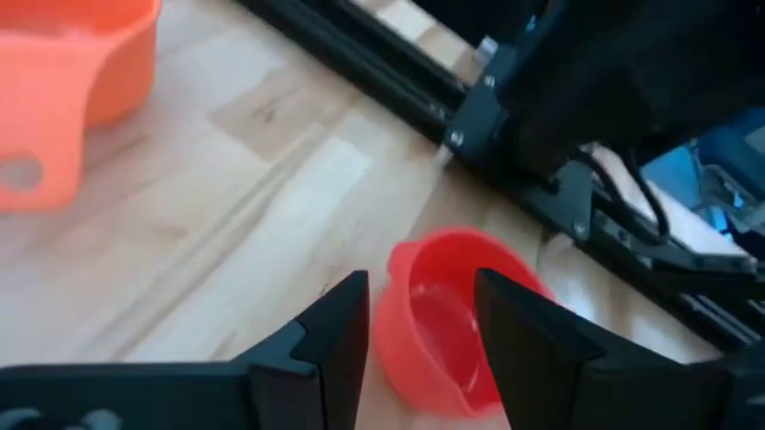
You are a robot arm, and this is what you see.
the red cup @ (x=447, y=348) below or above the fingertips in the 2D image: below
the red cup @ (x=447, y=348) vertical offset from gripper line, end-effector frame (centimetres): down: 7.1
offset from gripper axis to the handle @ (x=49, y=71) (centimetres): left: 13.0 and up: 5.9
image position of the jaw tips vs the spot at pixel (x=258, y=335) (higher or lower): higher
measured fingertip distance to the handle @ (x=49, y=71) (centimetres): 15.1
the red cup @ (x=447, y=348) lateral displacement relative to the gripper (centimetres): right: 2.1
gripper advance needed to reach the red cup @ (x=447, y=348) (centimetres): 6.3
